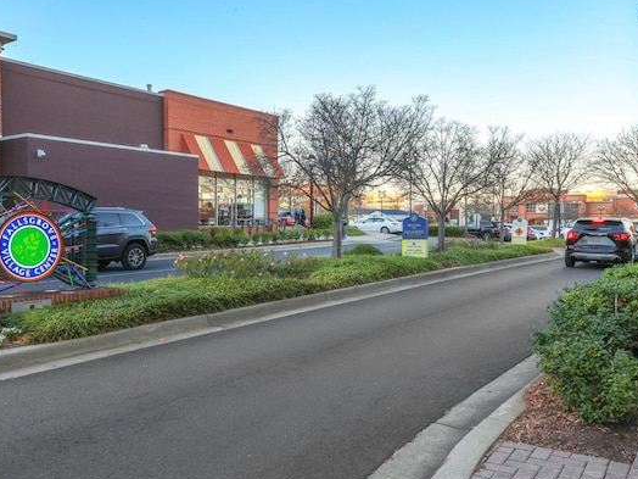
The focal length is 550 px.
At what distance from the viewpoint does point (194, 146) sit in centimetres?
3038

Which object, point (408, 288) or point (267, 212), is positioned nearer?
point (408, 288)

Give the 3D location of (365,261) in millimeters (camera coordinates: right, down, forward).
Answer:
(1080, 508, 12770)

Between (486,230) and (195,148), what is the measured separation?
21829 mm

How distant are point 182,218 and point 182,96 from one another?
781cm

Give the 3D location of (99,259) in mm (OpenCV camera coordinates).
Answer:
(-5983, 530, 14807)

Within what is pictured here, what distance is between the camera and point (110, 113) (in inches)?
1055

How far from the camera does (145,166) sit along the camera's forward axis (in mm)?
24470

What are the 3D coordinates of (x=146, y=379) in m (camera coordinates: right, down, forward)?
(-1.65, 1.34, 5.19)

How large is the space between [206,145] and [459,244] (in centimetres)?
1632

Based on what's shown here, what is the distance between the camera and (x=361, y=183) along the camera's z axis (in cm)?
1489

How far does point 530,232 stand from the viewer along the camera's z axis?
4641 cm

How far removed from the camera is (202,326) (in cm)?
743

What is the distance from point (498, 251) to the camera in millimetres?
18823

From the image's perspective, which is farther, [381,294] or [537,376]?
[381,294]

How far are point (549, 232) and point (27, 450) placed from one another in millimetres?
51594

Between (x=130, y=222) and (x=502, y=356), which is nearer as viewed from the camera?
(x=502, y=356)

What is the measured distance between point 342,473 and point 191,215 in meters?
24.4

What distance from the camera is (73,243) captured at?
8.07 metres

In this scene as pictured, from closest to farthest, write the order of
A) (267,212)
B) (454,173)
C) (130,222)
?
(130,222) → (454,173) → (267,212)

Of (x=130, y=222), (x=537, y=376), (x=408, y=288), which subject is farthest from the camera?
(x=130, y=222)

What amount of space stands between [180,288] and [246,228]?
23457 millimetres

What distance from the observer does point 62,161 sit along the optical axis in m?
21.4
